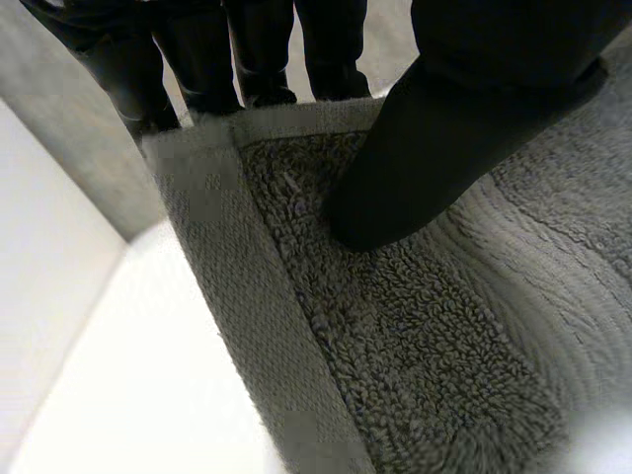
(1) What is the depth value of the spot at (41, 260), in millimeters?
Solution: 491
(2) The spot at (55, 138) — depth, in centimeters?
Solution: 64.6
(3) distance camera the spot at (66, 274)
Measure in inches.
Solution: 20.4
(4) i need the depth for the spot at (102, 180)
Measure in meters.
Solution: 0.688
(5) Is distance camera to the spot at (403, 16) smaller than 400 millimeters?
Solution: no
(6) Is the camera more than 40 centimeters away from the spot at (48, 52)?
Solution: yes
